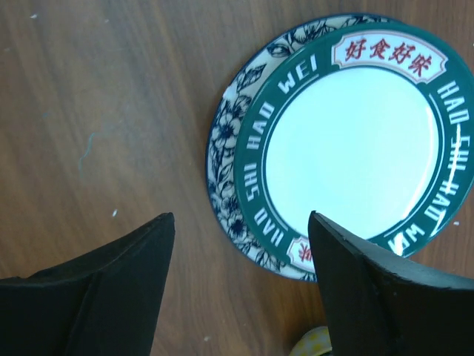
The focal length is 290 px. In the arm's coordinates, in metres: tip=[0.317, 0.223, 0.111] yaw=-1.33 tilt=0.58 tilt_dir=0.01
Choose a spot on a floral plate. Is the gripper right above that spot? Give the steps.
Floral plate: at (234, 104)
Going straight down, the gripper lands at: (225, 173)
Offset right in the image ~ 0.008 m
Offset up in the image ~ 0.052 m
Image right, in the arm's axes = (cos(yaw), sin(yaw)) = (cos(-1.33), sin(-1.33)) = (0.238, -0.971)
Image up, in the arm's axes = (-sin(yaw), cos(yaw)) = (0.971, 0.238)
Move = offset right * image right + offset up * image up = 0.008 * (0.238, -0.971) + 0.052 * (0.971, 0.238) = (0.052, 0.005) m
New position = tip + move = (0.317, 0.223) + (0.052, 0.005) = (0.369, 0.228) m
Length of the move = sqrt(0.052**2 + 0.005**2) = 0.052 m
Lined up (within 0.02 m)? 0.052 >= 0.02, so no
